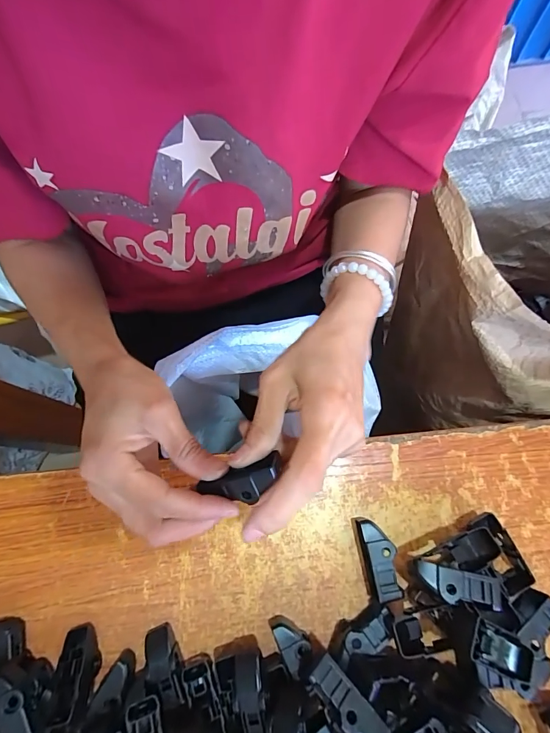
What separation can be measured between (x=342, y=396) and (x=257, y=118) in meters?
0.163

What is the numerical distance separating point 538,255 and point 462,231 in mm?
292

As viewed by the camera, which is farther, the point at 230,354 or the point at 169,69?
the point at 230,354

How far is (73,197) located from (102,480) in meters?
0.177

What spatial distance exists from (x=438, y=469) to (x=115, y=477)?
0.738 feet

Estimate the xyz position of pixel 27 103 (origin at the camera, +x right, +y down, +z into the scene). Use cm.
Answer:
(-13.0, -13.8, 19.5)

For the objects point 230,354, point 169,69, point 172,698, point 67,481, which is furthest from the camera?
point 230,354

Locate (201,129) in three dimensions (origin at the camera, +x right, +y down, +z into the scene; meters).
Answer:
(-0.044, -0.143, 0.224)

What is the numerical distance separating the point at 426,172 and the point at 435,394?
27.7 centimetres

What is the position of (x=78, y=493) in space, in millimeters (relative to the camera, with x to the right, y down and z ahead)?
(-145, 94, 275)

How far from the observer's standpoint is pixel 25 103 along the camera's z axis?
195 millimetres

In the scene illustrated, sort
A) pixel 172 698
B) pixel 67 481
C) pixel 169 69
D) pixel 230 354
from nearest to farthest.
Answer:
pixel 169 69, pixel 172 698, pixel 67 481, pixel 230 354

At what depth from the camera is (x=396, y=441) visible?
28.6cm

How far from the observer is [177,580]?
0.259 metres

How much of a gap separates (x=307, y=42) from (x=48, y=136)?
149 millimetres

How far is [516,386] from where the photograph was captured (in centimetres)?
35.4

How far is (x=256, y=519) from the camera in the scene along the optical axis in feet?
0.573

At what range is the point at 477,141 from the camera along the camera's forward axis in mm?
350

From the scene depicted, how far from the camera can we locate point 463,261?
0.316 m

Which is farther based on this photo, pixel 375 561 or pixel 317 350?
pixel 375 561

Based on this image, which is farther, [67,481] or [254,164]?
[67,481]

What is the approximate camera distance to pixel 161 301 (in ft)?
1.234

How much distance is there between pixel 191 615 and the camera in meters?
0.253
